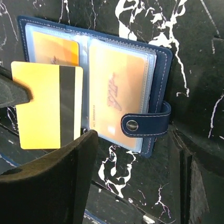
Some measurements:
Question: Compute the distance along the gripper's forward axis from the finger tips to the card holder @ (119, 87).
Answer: 4.5 cm

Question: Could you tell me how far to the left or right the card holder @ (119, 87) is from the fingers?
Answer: left by 1.1 cm

